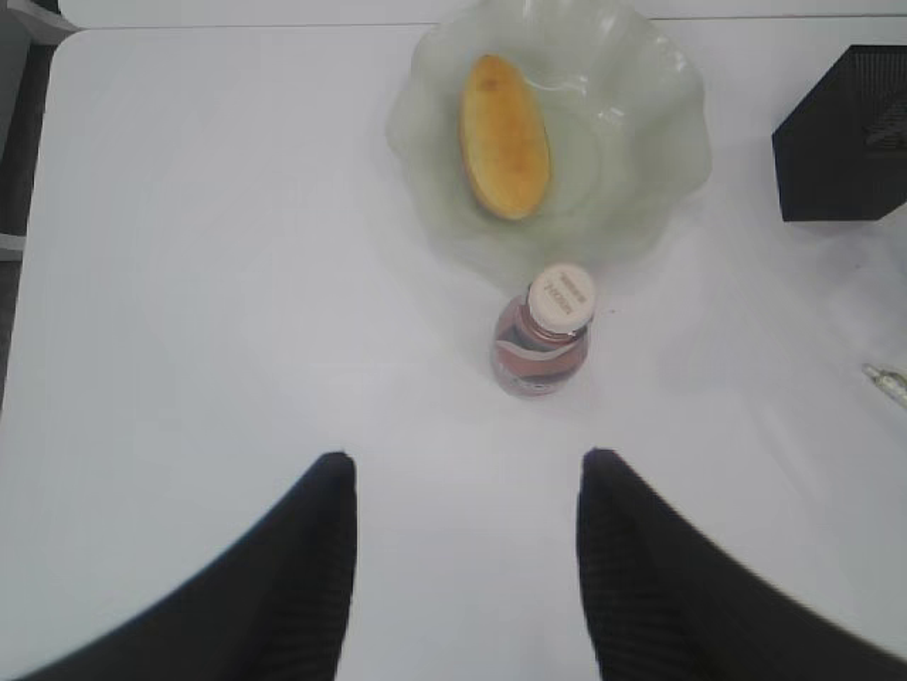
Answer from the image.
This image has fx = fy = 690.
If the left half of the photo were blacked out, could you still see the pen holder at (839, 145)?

yes

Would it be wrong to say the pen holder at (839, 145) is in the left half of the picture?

yes

